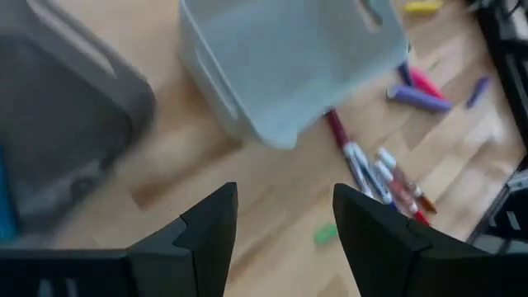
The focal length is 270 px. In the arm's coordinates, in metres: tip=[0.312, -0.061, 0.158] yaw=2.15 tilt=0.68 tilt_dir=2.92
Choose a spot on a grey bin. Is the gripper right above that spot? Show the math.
Grey bin: at (288, 67)
Where the gripper would land: (190, 187)
Offset right in the image: about 0.100 m
Offset up in the image: about 0.132 m
Image right, in the arm's axes = (cos(yaw), sin(yaw)) = (cos(2.15), sin(2.15)) = (-0.547, 0.837)
Image up, in the arm's axes = (-sin(yaw), cos(yaw)) = (-0.837, -0.547)
Move = offset right * image right + offset up * image up = 0.100 * (-0.547, 0.837) + 0.132 * (-0.837, -0.547) = (-0.165, 0.011) m
New position = tip + move = (0.312, -0.061) + (-0.165, 0.011) = (0.147, -0.050) m
Length of the move = sqrt((-0.165)^2 + 0.011^2) = 0.165 m
Lined up (within 0.02 m)? 0.165 >= 0.02, so no
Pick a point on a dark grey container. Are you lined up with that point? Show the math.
Dark grey container: at (67, 131)
Where the gripper would land: (190, 187)
Offset right in the image: about -0.097 m
Offset up in the image: about 0.044 m
Image right, in the arm's axes = (cos(yaw), sin(yaw)) = (cos(2.15), sin(2.15)) = (-0.547, 0.837)
Image up, in the arm's axes = (-sin(yaw), cos(yaw)) = (-0.837, -0.547)
Move = offset right * image right + offset up * image up = -0.097 * (-0.547, 0.837) + 0.044 * (-0.837, -0.547) = (0.016, -0.105) m
New position = tip + move = (0.312, -0.061) + (0.016, -0.105) = (0.328, -0.166) m
Length of the move = sqrt(0.016^2 + (-0.105)^2) = 0.106 m
Lined up (within 0.02 m)? 0.106 >= 0.02, so no
